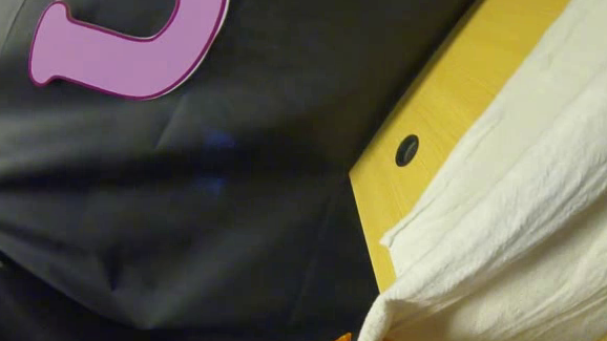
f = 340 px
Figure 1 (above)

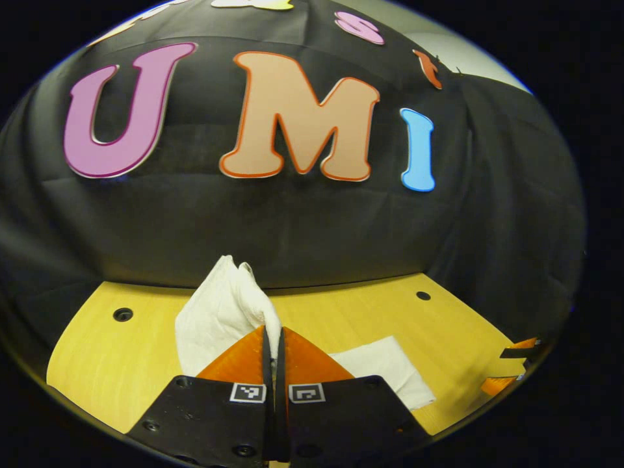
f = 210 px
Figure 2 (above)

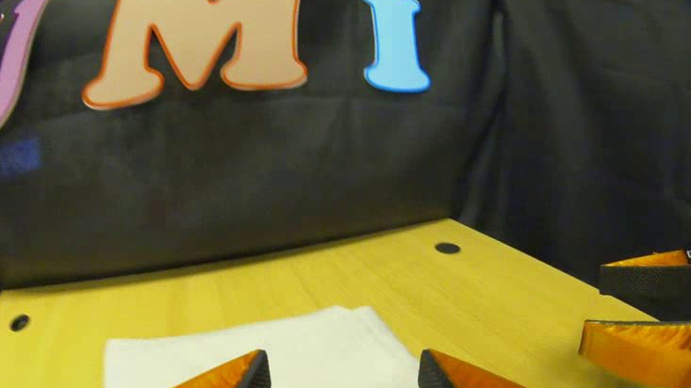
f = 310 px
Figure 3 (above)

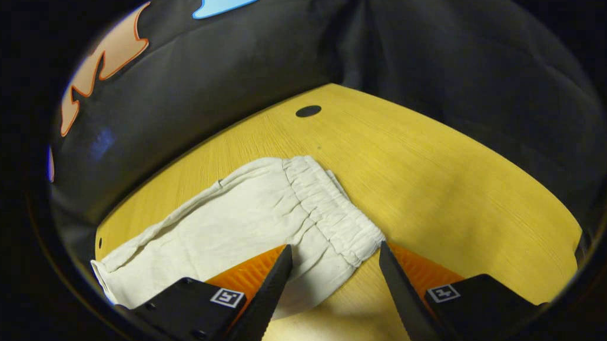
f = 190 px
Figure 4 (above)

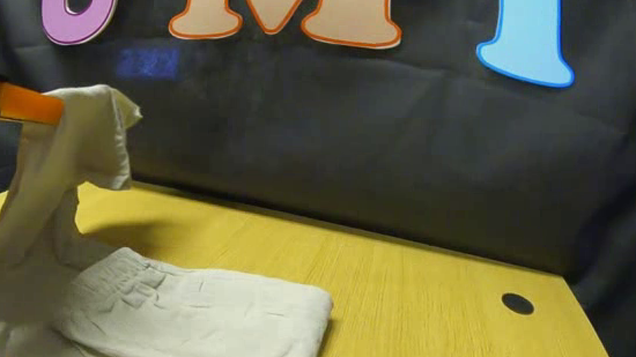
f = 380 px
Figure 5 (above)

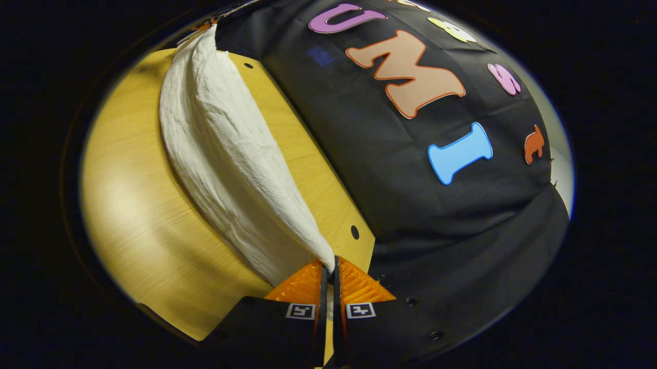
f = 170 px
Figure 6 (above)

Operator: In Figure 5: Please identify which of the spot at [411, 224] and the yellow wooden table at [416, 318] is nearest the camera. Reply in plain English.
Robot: Looks like the yellow wooden table at [416, 318].
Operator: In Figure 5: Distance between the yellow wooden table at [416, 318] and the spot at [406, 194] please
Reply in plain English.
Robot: They're about 253 mm apart.
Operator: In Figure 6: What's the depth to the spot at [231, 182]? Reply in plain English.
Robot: 113 mm, roughly.
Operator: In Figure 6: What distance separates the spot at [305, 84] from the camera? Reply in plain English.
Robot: Estimated at 507 mm.
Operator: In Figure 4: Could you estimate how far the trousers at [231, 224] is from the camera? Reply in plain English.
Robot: It's roughly 187 mm from the lens.
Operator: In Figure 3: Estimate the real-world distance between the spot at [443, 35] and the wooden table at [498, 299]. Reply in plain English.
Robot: 572 mm or so.
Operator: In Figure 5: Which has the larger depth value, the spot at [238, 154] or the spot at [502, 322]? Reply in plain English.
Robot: Looks like the spot at [238, 154].
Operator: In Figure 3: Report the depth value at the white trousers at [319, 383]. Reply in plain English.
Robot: I'd estimate 228 mm.
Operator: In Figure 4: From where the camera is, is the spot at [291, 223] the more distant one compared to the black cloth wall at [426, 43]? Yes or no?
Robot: no
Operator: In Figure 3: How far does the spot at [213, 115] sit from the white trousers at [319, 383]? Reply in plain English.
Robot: Around 386 mm.
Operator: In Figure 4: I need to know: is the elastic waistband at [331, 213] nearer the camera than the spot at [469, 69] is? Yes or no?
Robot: yes
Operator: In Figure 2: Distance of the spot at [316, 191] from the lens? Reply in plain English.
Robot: Looks like 392 mm.
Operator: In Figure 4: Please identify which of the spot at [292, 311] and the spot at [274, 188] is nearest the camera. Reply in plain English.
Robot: The spot at [292, 311] is closer to the camera.
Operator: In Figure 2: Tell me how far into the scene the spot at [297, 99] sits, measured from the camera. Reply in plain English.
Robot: 291 mm or so.
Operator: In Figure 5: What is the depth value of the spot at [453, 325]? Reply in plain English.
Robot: That's 402 mm.
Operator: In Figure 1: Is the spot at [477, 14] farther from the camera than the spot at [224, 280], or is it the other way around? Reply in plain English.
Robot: The spot at [224, 280] sits farther back.
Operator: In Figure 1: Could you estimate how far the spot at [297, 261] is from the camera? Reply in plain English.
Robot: Roughly 632 mm from the viewpoint.
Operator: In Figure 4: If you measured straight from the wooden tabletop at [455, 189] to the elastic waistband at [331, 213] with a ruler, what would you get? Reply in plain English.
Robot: roughly 137 mm
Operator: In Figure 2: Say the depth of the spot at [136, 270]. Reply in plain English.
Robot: Somewhere near 335 mm.
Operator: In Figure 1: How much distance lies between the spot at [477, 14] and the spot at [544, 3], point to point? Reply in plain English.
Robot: About 137 mm.
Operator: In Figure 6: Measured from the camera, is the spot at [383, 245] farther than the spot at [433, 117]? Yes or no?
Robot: yes
